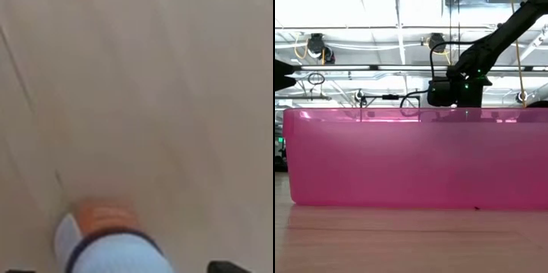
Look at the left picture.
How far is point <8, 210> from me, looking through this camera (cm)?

12.4cm

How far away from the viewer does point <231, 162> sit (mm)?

135mm

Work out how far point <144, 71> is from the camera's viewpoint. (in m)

0.127m

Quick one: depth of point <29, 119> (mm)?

123mm

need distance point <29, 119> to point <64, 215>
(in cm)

2.3cm

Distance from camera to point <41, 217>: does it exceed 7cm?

yes

